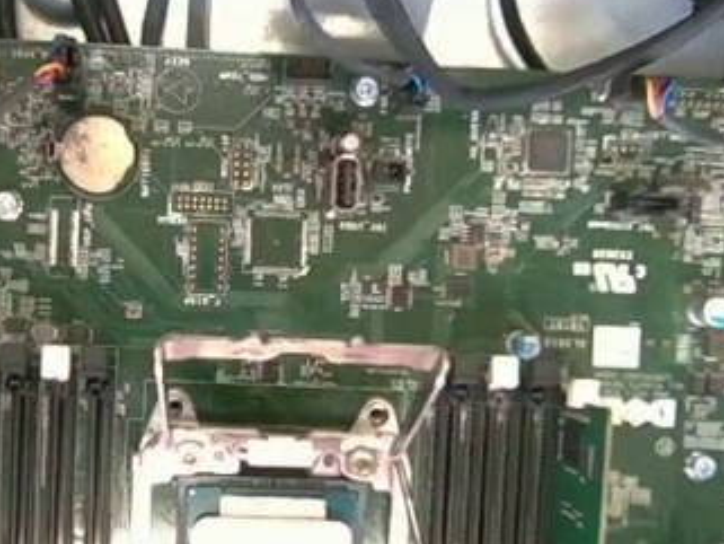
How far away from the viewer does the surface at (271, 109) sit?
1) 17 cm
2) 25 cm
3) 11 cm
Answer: 2
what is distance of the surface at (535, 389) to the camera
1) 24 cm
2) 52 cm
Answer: 1
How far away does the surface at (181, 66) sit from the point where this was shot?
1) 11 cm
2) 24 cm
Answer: 2
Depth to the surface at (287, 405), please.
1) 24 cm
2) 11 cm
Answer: 1
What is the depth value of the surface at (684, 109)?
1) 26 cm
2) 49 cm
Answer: 1
